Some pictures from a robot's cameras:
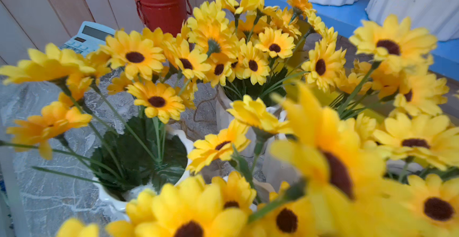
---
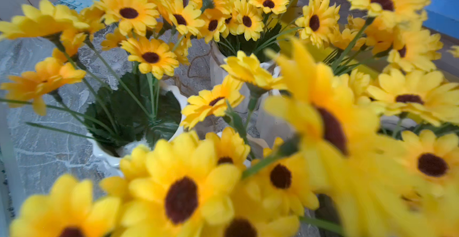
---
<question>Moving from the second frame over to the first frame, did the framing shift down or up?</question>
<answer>up</answer>
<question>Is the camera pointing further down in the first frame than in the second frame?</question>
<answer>no</answer>
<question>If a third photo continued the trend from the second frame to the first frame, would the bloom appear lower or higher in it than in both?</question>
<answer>lower</answer>
